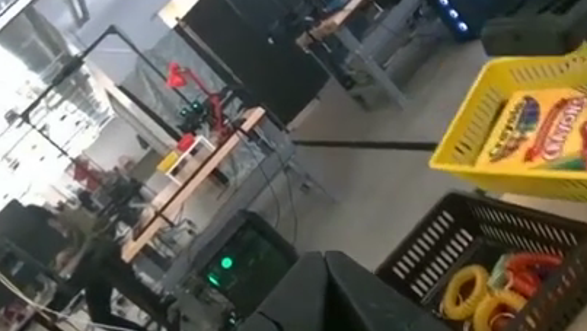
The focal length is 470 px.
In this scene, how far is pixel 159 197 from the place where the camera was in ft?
9.49

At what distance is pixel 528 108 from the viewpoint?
1.210ft

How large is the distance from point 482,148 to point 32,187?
3.62 meters

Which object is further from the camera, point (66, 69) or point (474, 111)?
point (66, 69)

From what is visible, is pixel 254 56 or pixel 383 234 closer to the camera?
pixel 383 234

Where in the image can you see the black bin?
[491,273]

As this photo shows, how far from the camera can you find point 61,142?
3.32 metres

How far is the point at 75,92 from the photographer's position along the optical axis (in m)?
3.31

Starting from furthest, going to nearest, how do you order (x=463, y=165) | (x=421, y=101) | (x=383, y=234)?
1. (x=421, y=101)
2. (x=383, y=234)
3. (x=463, y=165)

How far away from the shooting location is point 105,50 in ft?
10.71

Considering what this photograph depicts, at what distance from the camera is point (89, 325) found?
127.05 inches

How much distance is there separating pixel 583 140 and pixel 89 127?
345.6 centimetres

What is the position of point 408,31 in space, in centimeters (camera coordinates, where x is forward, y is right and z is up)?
(351.4, 83.7, 97.5)

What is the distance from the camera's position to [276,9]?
3499 millimetres

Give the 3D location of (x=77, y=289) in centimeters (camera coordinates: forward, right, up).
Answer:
(294.8, -138.7, -79.6)

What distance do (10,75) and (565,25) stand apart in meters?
3.82

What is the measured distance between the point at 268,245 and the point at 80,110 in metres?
1.68

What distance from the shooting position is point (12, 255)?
8.816 feet
